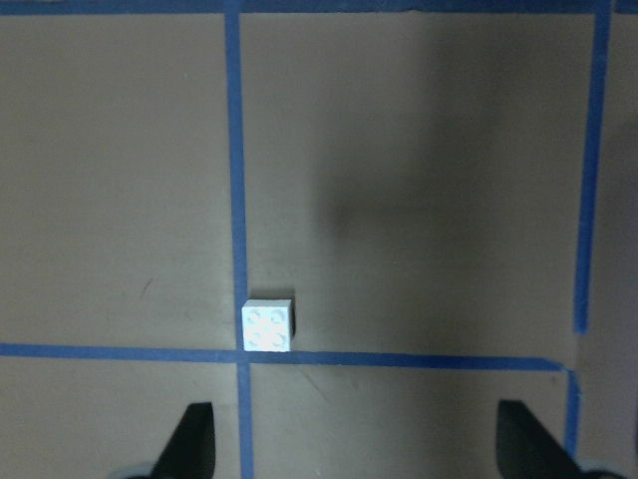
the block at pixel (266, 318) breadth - 0.035 m
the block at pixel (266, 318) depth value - 0.325 m
